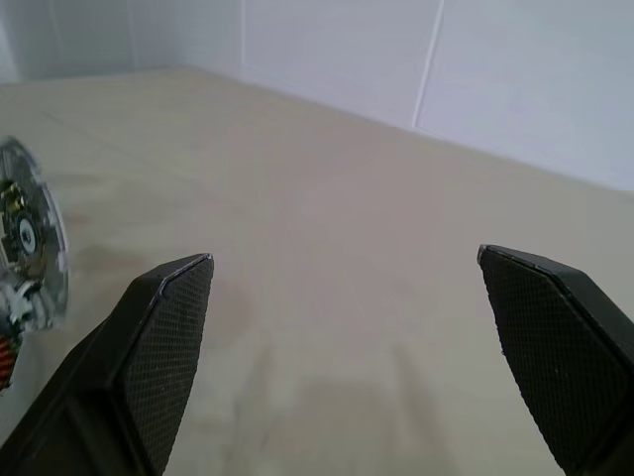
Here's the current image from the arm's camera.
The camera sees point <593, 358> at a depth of 6.3 cm.
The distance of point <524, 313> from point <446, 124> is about 58.3 cm.
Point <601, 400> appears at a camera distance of 6.2 cm.
